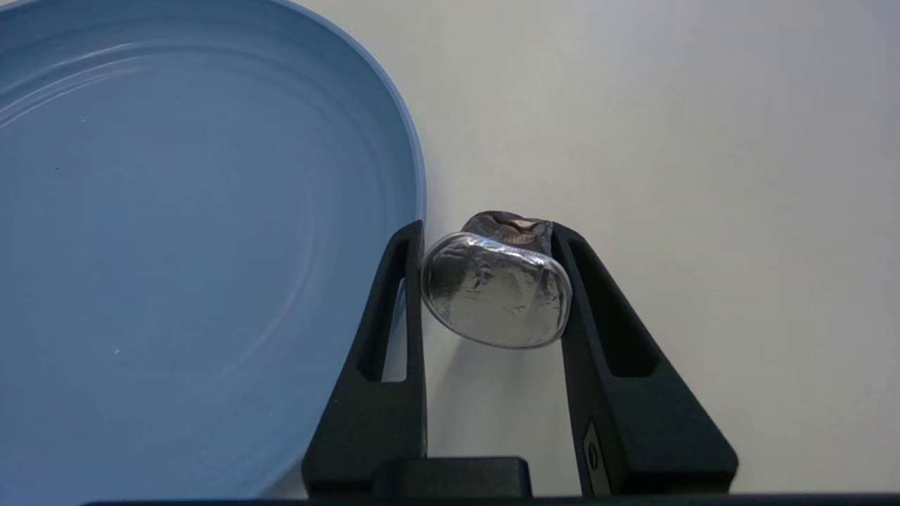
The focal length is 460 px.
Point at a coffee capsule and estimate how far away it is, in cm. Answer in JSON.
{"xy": [498, 298], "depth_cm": 10.1}
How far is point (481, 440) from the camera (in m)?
0.136
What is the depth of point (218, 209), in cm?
16.1
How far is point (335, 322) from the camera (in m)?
0.144
